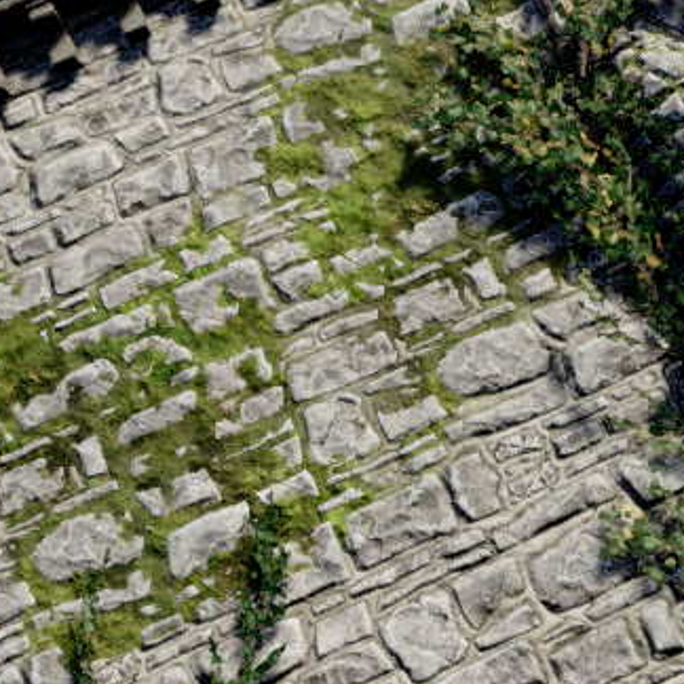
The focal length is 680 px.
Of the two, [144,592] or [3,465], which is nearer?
[144,592]

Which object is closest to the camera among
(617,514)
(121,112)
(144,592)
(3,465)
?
(617,514)

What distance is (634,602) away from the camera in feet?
21.9

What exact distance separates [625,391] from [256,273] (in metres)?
4.56

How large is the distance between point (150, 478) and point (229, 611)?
175 cm

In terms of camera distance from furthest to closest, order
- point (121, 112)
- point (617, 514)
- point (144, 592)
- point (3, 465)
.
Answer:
point (121, 112)
point (3, 465)
point (144, 592)
point (617, 514)

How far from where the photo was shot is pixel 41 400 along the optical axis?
8.38 m

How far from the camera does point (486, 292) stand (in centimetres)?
788

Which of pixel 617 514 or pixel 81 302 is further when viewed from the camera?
pixel 81 302

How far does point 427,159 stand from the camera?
8.47 metres

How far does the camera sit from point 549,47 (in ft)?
28.4

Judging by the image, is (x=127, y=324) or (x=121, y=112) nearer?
(x=127, y=324)

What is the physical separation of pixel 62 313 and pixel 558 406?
19.8 feet

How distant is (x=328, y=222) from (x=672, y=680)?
639 cm

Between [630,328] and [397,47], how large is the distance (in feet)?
15.4

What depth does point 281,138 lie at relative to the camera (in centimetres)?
887

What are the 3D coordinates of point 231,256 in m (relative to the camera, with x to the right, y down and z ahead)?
(-1.30, -1.01, 8.51)

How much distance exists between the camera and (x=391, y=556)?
23.7ft

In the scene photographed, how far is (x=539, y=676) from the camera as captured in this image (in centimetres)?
663

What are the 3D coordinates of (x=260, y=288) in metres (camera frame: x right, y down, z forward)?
(-0.93, -0.62, 8.34)

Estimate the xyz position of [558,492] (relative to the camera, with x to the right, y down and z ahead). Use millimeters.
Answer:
(2392, 1668, 7114)

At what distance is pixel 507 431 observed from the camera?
7.39 metres

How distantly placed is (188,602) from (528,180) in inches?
241
